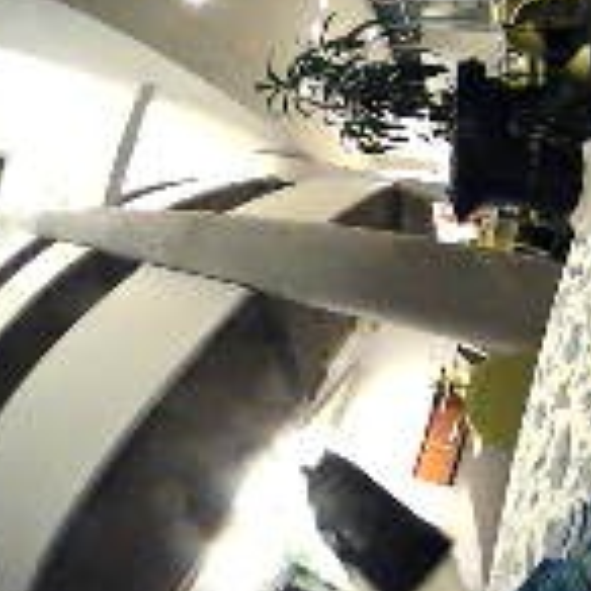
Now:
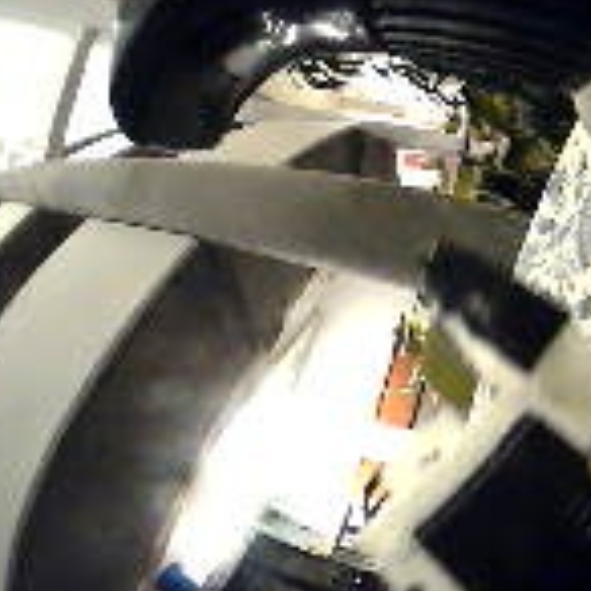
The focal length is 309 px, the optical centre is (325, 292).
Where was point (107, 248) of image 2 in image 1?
[164, 292]
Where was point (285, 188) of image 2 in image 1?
[332, 245]
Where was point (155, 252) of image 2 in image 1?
[212, 300]
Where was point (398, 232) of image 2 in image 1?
[437, 287]
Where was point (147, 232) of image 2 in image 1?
[204, 280]
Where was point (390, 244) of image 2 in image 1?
[434, 297]
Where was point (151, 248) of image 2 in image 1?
[208, 296]
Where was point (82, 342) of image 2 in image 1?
[137, 377]
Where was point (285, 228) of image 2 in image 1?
[332, 282]
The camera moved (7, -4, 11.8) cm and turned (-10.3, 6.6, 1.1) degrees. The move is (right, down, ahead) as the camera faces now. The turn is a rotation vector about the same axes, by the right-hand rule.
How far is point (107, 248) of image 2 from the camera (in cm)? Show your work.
Match in image 1: (164, 292)
Lens distortion: too large to triangulate
Depth ≈ 199.0 cm
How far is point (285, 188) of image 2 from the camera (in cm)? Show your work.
Match in image 1: (332, 245)
Lens distortion: small
Without the rotation = (332, 245) rotated by (10.3, -6.6, -1.1) degrees = (294, 186)
Disparity in x = 294 − 285 = 9 px, too small to triangulate
Depth ≈ 180.4 cm
